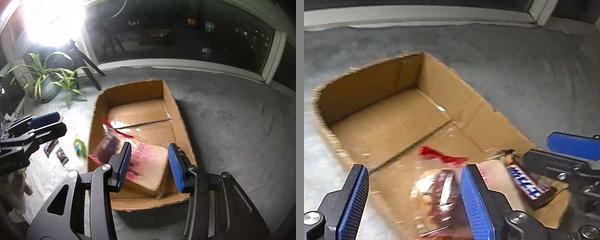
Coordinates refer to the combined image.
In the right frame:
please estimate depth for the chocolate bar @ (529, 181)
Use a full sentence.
The distance between the lens and the chocolate bar @ (529, 181) is 27 centimetres.
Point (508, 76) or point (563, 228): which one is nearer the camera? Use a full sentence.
Of point (563, 228) and point (508, 76), the one nearer the lens is point (563, 228).
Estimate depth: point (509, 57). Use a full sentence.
The camera depth at point (509, 57) is 52 centimetres.
